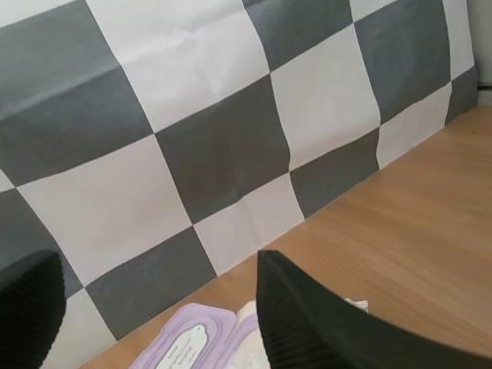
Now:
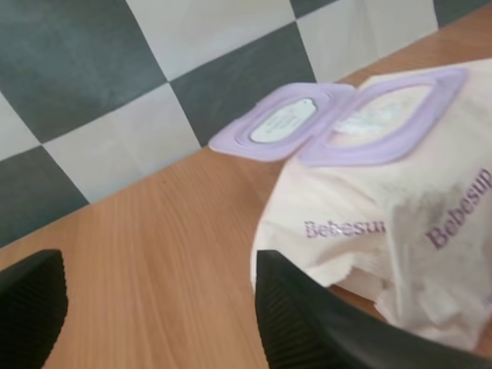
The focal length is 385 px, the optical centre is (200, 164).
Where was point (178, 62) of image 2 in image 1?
[93, 268]
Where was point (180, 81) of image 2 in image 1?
[95, 284]
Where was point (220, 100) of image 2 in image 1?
[132, 296]
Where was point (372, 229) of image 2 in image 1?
out of view
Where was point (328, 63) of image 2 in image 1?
[222, 255]
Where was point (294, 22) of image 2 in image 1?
[191, 226]
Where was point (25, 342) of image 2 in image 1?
on the gripper
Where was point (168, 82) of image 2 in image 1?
[84, 287]
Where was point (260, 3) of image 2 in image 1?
[162, 216]
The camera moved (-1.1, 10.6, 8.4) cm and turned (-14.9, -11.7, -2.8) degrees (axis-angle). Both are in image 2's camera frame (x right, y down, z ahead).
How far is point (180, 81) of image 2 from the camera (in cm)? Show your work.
Same point in image 1: (95, 284)
Lens distortion: small
Without the rotation = (95, 284) rotated by (14.9, 11.7, 2.8) degrees = (176, 175)
Disparity in y = 175 - 81 = 94 px
Pixels from centre = 175 - 164 = 11 px
Depth = (focal length * move down - pixels from centre * move ahead) / disparity = (385 * 10.6 - 11 * 8.4) / 94 = (4081 - 92.4) / 94 = 3988.6 / 94 = 42.4 cm
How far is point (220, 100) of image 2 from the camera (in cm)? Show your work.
Same point in image 1: (132, 296)
Lens distortion: small
Without the rotation = (132, 296) rotated by (14.9, 11.7, 2.8) degrees = (210, 188)
Disparity in y = 188 - 100 = 88 px
Pixels from centre = 188 - 164 = 24 px
Depth = (focal length * move down - pixels from centre * move ahead) / disparity = (385 * 10.6 - 24 * 8.4) / 88 = (4081 - 201.6) / 88 = 3879.4 / 88 = 44.1 cm
